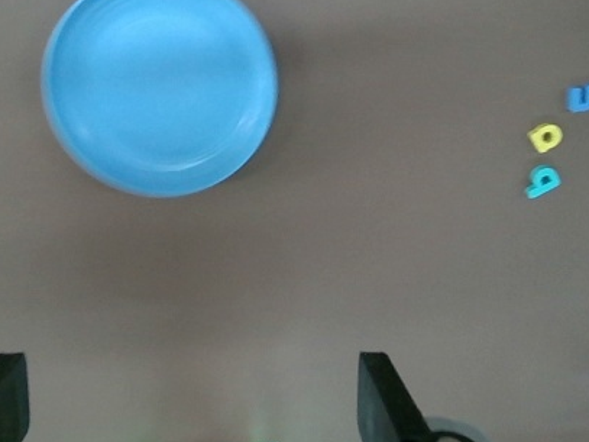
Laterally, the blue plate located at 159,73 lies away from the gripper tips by 5 cm to the left.
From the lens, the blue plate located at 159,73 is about 49 cm away.
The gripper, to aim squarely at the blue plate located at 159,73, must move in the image up.
